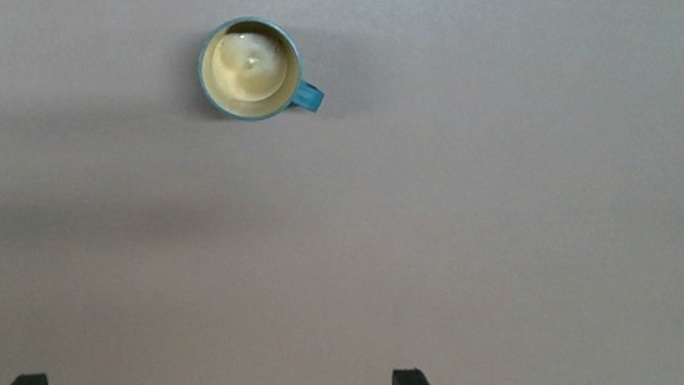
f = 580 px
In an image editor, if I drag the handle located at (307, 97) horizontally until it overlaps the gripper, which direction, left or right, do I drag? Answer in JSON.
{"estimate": "left"}

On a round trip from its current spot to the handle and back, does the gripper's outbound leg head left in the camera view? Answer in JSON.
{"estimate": "no"}

